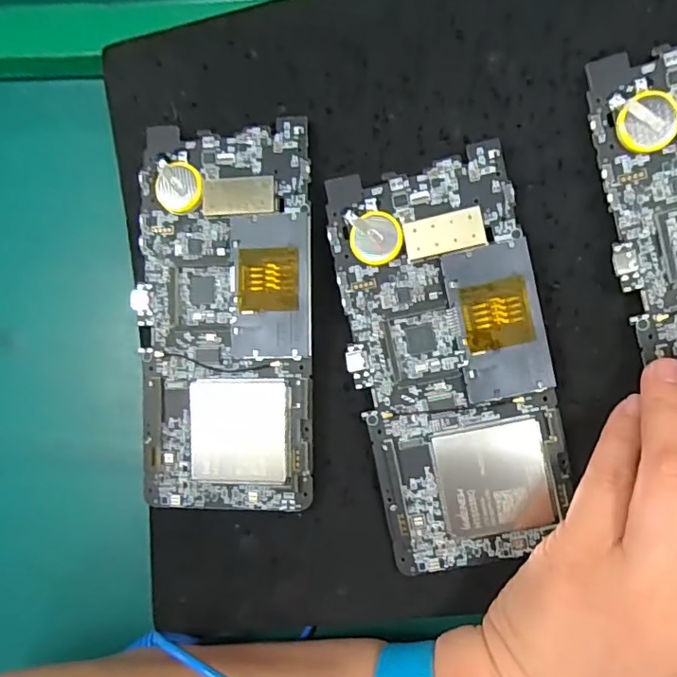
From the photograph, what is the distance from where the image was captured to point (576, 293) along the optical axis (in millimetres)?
205

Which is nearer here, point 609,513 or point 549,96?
point 609,513

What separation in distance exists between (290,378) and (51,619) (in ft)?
0.94

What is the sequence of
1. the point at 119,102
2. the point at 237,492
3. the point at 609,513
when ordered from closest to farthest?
the point at 609,513
the point at 237,492
the point at 119,102

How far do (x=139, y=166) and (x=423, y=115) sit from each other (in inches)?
4.63

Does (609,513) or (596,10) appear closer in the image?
(609,513)

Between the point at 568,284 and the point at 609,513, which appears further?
the point at 568,284

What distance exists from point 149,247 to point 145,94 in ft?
0.21

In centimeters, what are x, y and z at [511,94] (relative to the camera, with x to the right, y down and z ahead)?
(6.7, -9.1, 21.2)

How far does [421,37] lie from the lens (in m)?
0.22

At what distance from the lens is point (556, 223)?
0.21m

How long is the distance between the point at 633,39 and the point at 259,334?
17.5cm

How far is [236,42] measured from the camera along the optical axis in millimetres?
235

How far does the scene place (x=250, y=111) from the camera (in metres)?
0.24

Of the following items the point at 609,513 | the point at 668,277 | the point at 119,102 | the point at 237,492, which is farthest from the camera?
the point at 119,102

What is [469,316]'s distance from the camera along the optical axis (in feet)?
0.67

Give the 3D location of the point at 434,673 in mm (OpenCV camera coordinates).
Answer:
(32, 113, 167)

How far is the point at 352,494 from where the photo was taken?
213 millimetres

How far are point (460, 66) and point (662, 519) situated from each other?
0.18 m

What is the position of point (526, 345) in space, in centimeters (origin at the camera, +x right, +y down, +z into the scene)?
(7.1, 0.3, 19.8)

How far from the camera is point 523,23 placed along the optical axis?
8.23 inches

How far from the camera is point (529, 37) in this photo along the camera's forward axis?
209 millimetres

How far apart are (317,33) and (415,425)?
15.8 centimetres
